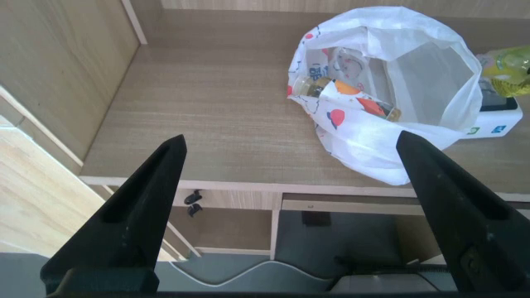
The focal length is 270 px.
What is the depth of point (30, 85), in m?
0.33
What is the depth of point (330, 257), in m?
1.04
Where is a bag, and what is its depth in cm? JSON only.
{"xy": [390, 91], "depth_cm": 50.4}
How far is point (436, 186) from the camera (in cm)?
9.9
